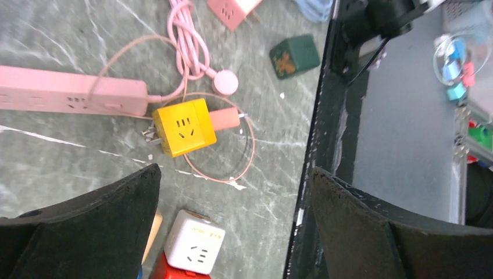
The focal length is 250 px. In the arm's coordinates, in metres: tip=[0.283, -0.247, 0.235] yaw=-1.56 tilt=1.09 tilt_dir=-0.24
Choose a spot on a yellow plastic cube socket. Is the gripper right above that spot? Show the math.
Yellow plastic cube socket: at (182, 119)
Where the gripper would land: (172, 174)
Error right in the picture ≈ -0.003 m
Error up in the picture ≈ 0.064 m
Picture right, in the arm's axes = (cos(yaw), sin(yaw)) = (cos(-1.56), sin(-1.56)) = (0.011, -1.000)
Picture up, in the arm's axes = (-sin(yaw), cos(yaw)) = (1.000, 0.011)
Move = error right · picture right + error up · picture up = -0.003 · (0.011, -1.000) + 0.064 · (1.000, 0.011) = (0.064, 0.004) m
New position = tip + move = (0.283, -0.247) + (0.064, 0.004) = (0.347, -0.243) m
Distance to move = √(0.064² + 0.004²) = 0.064 m
Lined up (within 0.02 m)? 0.064 ≥ 0.02, so no
